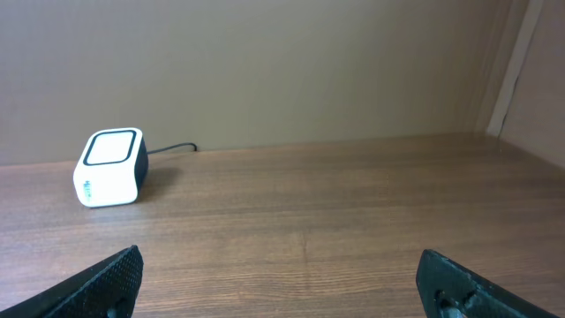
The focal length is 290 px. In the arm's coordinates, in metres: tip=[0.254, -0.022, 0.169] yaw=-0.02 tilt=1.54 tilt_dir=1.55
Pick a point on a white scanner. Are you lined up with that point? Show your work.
White scanner: at (109, 166)
Where the gripper would land if lowered straight down: below the picture
Gap right in the picture ~ -0.266 m
Gap up in the picture ~ 0.312 m
Picture right, in the arm's axes = (cos(yaw), sin(yaw)) = (cos(-0.02), sin(-0.02)) = (1.000, -0.020)
Picture up, in the arm's axes = (-sin(yaw), cos(yaw)) = (0.020, 1.000)
Move = gap right * picture right + gap up * picture up = -0.266 * (1.000, -0.020) + 0.312 * (0.020, 1.000) = (-0.260, 0.317) m
New position = tip + move = (0.254, -0.022) + (-0.260, 0.317) = (-0.006, 0.295) m
Length of the move = sqrt((-0.260)**2 + 0.317**2) = 0.410 m
Lined up (within 0.02 m)? 0.410 >= 0.02, so no
